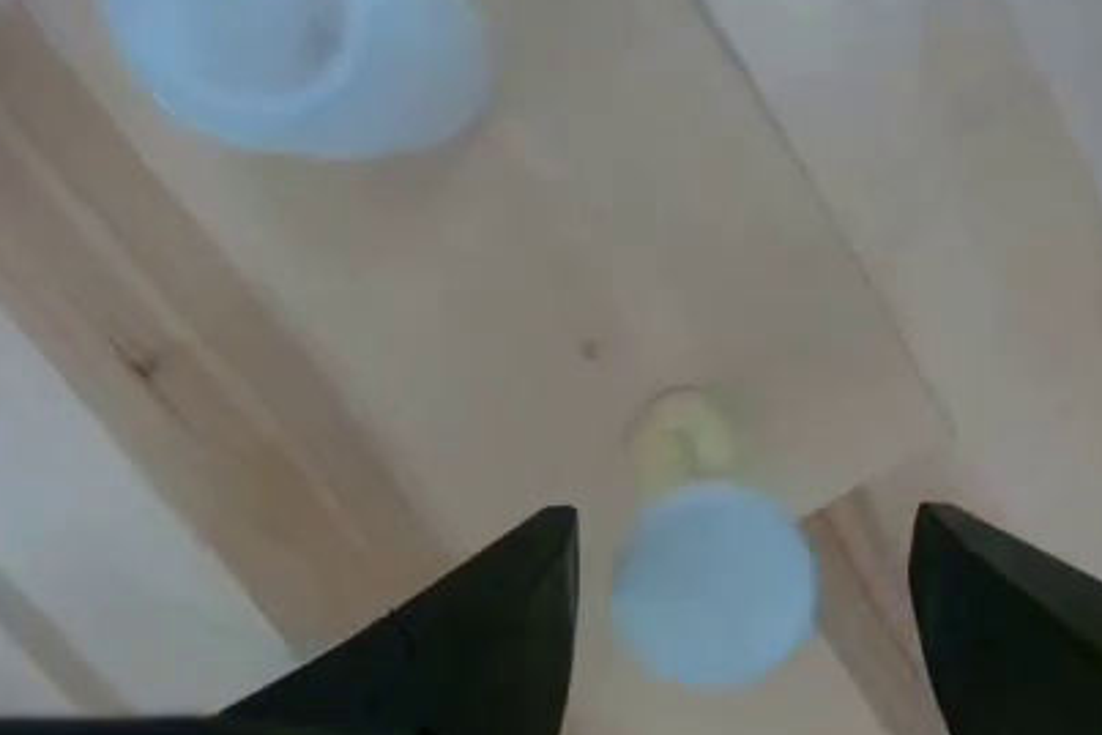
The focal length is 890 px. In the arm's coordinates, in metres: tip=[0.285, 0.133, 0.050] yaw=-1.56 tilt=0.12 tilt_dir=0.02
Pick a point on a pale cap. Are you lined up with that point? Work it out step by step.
Pale cap: at (712, 580)
Where the gripper would land: (749, 551)
Error right in the image ≈ -0.004 m
Error up in the image ≈ -0.004 m
Image right, in the arm's axes = (cos(yaw), sin(yaw)) = (cos(-1.56), sin(-1.56)) = (0.011, -1.000)
Image up, in the arm's axes = (-sin(yaw), cos(yaw)) = (1.000, 0.011)
Move = error right * image right + error up * image up = -0.004 * (0.011, -1.000) + (-0.004) * (1.000, 0.011) = (-0.004, 0.004) m
Target = tip + move = (0.285, 0.133) + (-0.004, 0.004) = (0.281, 0.137) m
Distance to move = sqrt((-0.004)^2 + 0.004^2) = 0.006 m
Lined up (within 0.02 m)? 0.006 < 0.02, so yes
